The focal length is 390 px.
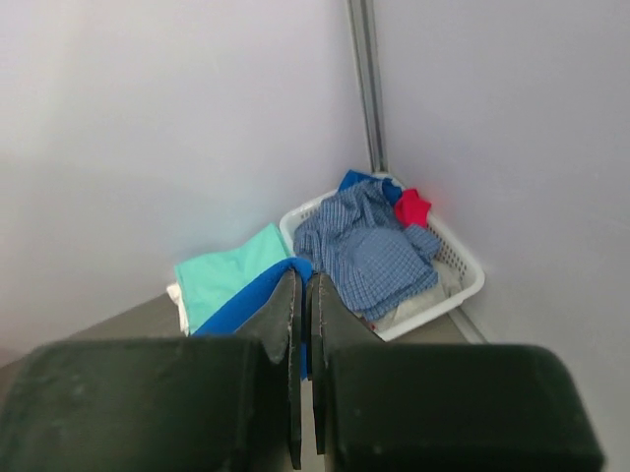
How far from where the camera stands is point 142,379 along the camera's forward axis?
3.2 cm

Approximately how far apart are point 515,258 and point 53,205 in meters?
0.732

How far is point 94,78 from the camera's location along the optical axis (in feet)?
1.810

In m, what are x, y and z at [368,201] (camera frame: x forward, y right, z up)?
(0.743, 0.100, 0.066)

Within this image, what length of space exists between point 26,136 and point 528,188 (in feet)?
2.275

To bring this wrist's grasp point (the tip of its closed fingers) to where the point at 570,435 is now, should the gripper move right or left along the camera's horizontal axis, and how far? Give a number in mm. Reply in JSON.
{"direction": "right", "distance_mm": 22}

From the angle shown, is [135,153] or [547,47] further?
[135,153]

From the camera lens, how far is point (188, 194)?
72.8cm

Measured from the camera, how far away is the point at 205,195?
2.438 ft

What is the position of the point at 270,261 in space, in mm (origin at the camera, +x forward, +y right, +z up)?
(787, -94, -52)

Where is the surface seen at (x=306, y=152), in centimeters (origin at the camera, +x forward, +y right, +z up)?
(76.6, -2.0, 16.4)

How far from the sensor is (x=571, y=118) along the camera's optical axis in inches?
13.80

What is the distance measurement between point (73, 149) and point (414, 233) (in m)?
0.567

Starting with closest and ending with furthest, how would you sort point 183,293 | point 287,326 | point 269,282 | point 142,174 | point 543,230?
point 287,326
point 269,282
point 543,230
point 142,174
point 183,293

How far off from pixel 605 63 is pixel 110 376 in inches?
15.48

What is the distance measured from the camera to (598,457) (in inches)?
1.16

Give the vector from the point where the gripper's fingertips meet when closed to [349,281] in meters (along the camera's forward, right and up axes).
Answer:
(0.459, 0.055, -0.055)

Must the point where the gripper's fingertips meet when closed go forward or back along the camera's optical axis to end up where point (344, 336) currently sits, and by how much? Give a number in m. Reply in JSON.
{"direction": "back", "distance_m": 0.066}

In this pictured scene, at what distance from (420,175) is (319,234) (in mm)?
210

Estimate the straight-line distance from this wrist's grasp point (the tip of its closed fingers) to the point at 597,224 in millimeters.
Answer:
355

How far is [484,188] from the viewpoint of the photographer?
1.708 feet

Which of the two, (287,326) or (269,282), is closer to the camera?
(287,326)

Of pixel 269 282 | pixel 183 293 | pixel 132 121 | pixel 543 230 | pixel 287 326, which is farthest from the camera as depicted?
pixel 183 293

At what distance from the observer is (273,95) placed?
665 mm

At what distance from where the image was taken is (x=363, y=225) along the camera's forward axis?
2.393 ft

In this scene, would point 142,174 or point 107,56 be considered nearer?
point 107,56

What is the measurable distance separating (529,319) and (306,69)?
0.528m
